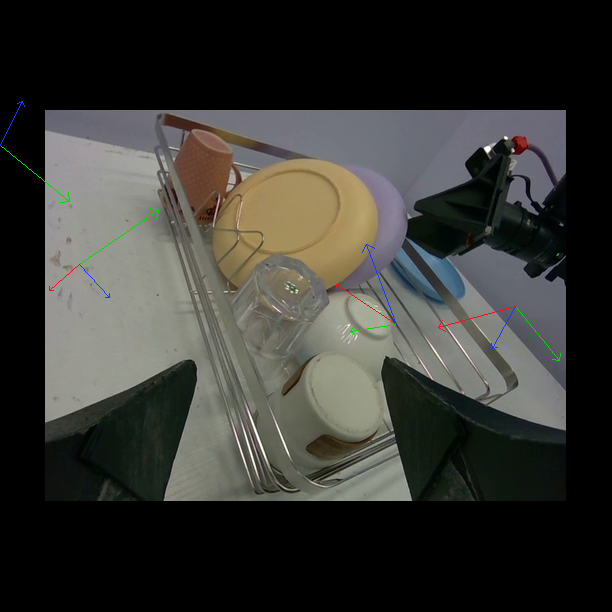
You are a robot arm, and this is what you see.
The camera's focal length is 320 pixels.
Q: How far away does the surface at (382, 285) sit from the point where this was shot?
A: 560 mm
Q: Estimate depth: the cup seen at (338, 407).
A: 206 mm
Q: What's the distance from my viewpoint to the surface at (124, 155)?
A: 447 mm
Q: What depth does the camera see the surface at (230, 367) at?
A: 243 mm
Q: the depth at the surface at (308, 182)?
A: 363 mm
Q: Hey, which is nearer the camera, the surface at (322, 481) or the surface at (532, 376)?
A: the surface at (322, 481)
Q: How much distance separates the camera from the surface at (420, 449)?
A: 103 mm
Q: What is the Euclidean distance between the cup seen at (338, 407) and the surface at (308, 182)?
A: 262 mm
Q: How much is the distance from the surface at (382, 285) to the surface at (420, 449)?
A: 474 mm
